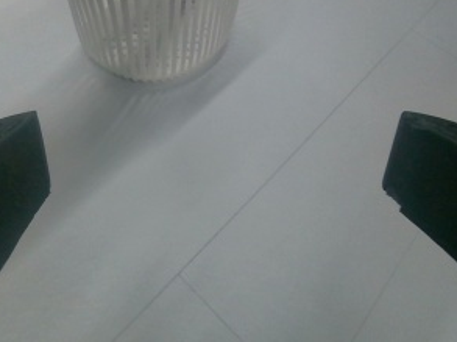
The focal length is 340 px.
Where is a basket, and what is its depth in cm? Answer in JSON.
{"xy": [155, 17], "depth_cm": 19.2}
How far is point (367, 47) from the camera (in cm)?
29.2
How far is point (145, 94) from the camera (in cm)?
24.7
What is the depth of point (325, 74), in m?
0.27
